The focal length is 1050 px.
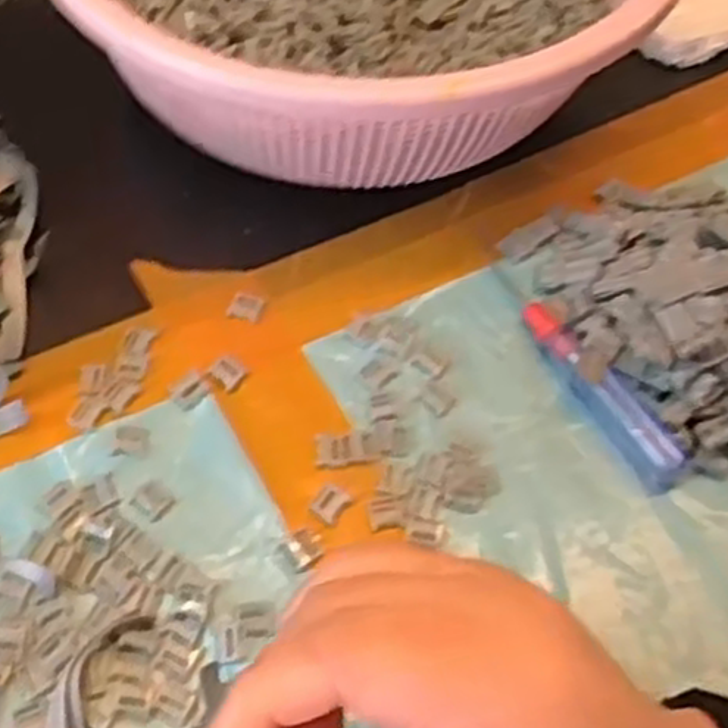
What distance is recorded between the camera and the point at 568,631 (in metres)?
0.253

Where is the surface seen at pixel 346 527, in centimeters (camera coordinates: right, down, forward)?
(-0.8, 5.6, 38.0)

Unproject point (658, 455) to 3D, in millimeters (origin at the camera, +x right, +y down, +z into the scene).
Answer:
(103, 31, 399)

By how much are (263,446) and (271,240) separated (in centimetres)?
13.8

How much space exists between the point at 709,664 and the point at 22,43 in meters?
0.403

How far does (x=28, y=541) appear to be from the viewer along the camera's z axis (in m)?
0.364

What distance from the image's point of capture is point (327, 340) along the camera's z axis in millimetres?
422

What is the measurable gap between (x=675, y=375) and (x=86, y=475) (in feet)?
0.706

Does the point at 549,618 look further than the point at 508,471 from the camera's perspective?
No

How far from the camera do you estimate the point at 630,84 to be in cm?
50.7

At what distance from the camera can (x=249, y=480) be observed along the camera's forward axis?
15.33 inches

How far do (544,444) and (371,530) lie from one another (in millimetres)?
76

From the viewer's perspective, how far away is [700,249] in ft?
1.352

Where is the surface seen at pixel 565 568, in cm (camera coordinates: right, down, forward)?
(6.8, 6.9, 38.7)

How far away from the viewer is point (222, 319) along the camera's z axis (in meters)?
0.419

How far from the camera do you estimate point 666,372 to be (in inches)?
15.65

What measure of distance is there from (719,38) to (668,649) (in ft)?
0.933

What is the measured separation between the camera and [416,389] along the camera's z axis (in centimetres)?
41.2

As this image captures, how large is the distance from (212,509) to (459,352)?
11.5 cm
